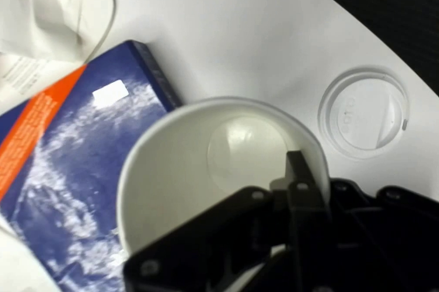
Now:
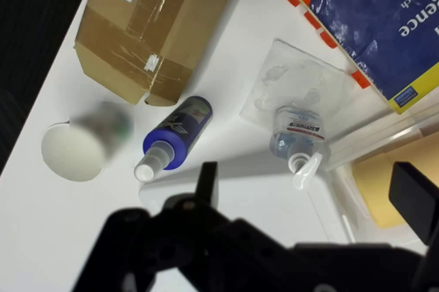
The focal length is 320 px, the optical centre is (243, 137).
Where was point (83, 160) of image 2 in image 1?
out of view
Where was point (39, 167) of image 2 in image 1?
out of view
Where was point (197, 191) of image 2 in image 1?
on the gripper
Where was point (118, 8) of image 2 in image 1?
out of view
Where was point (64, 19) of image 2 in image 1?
out of view
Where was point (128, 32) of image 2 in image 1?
out of view
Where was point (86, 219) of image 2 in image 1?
out of view
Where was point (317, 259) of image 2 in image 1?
on the gripper
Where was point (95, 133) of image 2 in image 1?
out of view
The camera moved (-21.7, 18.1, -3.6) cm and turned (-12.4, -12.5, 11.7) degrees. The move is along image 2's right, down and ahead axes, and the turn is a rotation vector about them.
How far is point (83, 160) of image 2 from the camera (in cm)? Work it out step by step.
Same point in image 1: out of view, so can't triangulate
Depth by eye ≈ 41.5 cm
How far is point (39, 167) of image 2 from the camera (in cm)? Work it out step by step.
Same point in image 1: out of view, so can't triangulate
Depth by eye ≈ 56.8 cm
